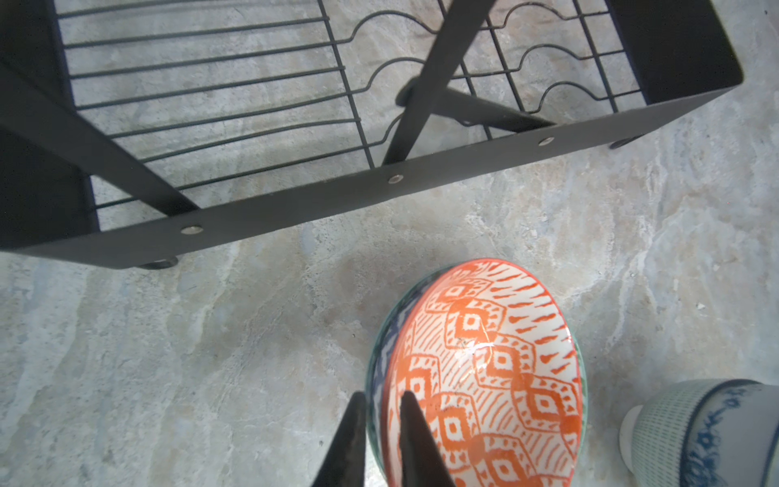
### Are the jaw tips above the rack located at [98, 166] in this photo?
No.

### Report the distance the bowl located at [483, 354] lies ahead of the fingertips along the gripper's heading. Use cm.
I'd say 5.5 cm.

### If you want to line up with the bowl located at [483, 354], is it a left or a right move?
right

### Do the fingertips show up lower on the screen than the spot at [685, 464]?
No.

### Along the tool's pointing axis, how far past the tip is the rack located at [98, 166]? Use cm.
0.9 cm.

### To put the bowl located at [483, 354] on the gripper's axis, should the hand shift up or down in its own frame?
In gripper coordinates, the vertical direction toward the bowl located at [483, 354] is down.

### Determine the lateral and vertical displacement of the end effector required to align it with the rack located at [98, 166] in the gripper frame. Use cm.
It's 7.4 cm left and 7.4 cm up in the gripper's frame.

